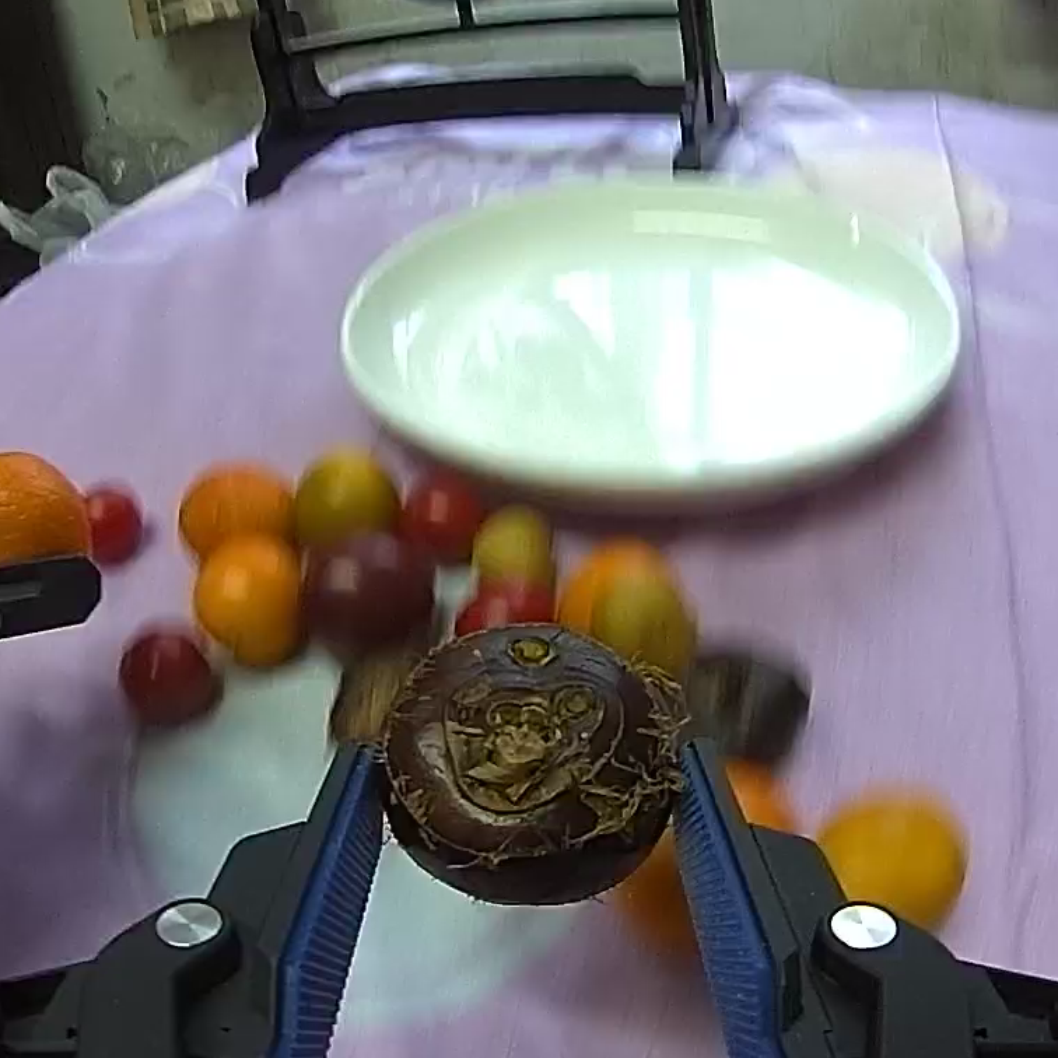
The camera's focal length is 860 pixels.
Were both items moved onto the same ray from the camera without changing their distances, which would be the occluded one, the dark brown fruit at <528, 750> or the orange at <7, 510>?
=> the orange
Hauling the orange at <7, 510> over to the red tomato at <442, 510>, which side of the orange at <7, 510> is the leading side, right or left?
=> right
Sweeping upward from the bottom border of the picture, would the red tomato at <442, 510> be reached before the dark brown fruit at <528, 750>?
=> no
